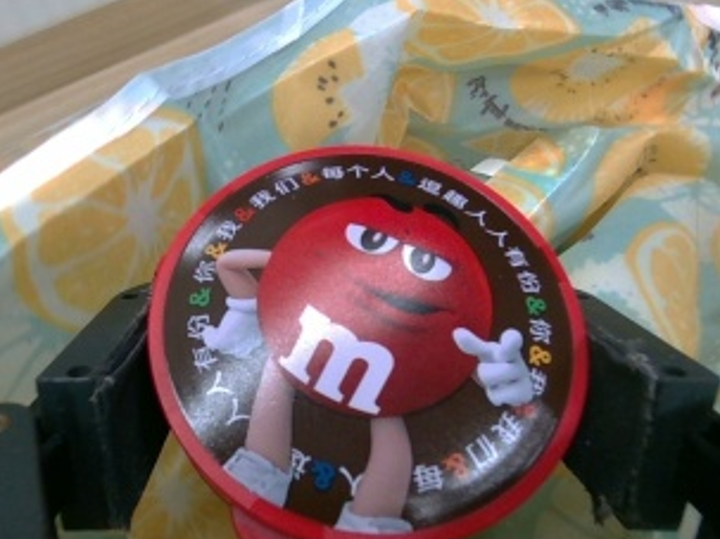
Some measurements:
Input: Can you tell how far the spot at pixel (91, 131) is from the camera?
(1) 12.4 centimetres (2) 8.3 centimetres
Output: (2)
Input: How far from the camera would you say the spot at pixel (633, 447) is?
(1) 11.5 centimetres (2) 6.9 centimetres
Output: (2)
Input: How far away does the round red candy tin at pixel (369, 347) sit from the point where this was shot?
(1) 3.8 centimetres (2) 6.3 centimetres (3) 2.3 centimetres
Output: (2)
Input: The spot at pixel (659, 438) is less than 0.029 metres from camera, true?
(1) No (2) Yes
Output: (1)
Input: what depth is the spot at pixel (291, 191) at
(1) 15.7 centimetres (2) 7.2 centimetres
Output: (2)
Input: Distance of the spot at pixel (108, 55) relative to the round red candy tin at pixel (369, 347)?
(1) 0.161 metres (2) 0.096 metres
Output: (1)
